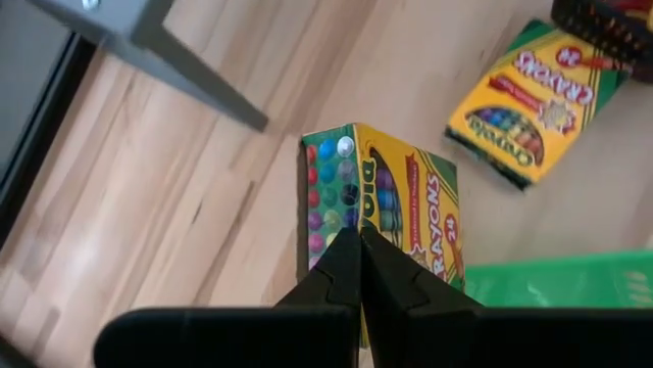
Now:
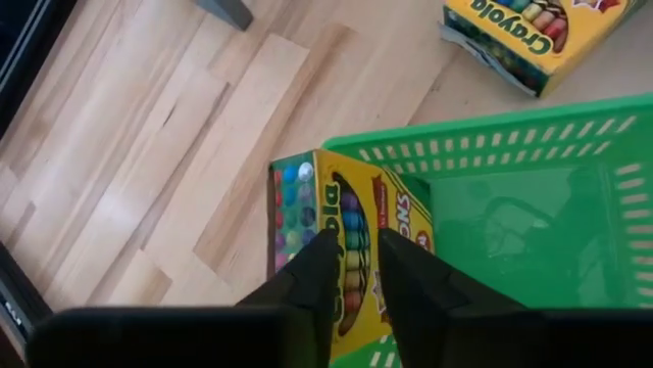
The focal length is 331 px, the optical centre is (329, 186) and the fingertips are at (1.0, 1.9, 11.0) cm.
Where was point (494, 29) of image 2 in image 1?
[489, 146]
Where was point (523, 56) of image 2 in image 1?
[514, 168]
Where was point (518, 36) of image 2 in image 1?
[508, 152]
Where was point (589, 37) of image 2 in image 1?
[559, 153]
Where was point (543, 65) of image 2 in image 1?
[530, 176]
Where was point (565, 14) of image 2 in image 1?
[540, 136]
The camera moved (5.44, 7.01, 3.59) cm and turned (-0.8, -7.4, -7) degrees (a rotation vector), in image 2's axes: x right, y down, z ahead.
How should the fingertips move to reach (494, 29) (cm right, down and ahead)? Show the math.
Same point in image 1: (489, 146)
Lens distortion: small
With the camera's turn undone = (489, 146) rotated by (0.8, 7.4, 7) degrees = (550, 162)
Parallax in y = 162 - 29 = 133 px
Pixels from centre = 162 - 186 = -24 px
Depth = (focal length * move down - pixels from centre * move ahead) / parallax = (331 * 7.01 - (-24) * 3.59) / 133 = (2320.31 - (-86.16)) / 133 = 2406.47 / 133 = 18.1 cm
Right of the camera = (x - centre x) * depth / focal length = (494 - 329) * 18.1 / 331 = 9.0 cm
Down from the camera = (y - centre y) * depth / focal length = (29 - 186) * 18.1 / 331 = -8.6 cm
From the fingertips = (right, down, depth) - fingertips = (9.0, -8.6, 18.1) - (1.0, 1.9, 11.0) = (8.0, -10.5, 7.1) cm
Is that point where the fingertips would close? no
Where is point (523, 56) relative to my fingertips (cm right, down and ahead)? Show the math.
Same point in image 1: (514, 168)
Lens distortion: small
With the camera's turn undone = (514, 168) rotated by (0.8, 7.4, 7) degrees = (576, 189)
Parallax in y = 189 - 56 = 133 px
Pixels from centre = 189 - 186 = 3 px
Depth = (focal length * move down - pixels from centre * move ahead) / parallax = (331 * 7.01 - 3 * 3.59) / 133 = (2320.31 - 10.77) / 133 = 2309.54 / 133 = 17.4 cm
Right of the camera: about 10.4 cm
Down from the camera: about -6.9 cm
From the fingertips = (right, down, depth) - fingertips = (10.4, -6.9, 17.4) - (1.0, 1.9, 11.0) = (9.4, -8.8, 6.4) cm
Is that point where the fingertips would close? no
